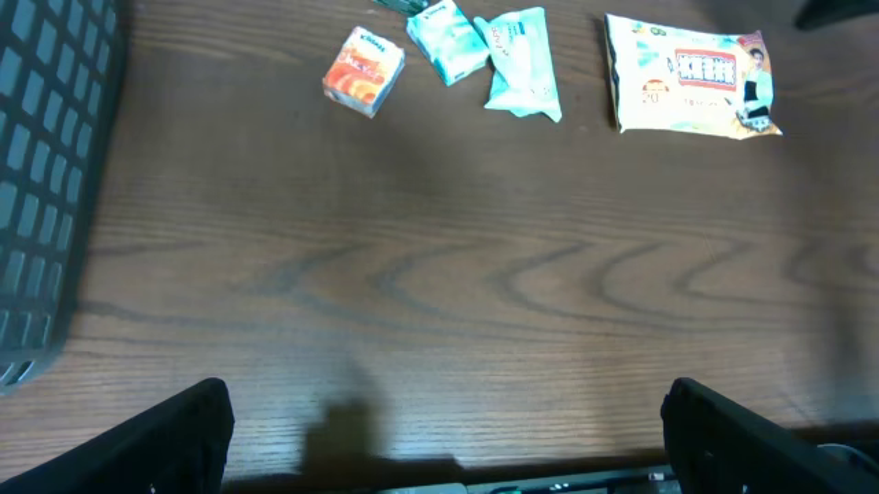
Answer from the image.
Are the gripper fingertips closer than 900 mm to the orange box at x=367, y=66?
yes
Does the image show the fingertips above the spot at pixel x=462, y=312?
no
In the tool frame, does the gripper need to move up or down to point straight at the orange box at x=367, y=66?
up
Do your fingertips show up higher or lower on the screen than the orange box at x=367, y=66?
lower
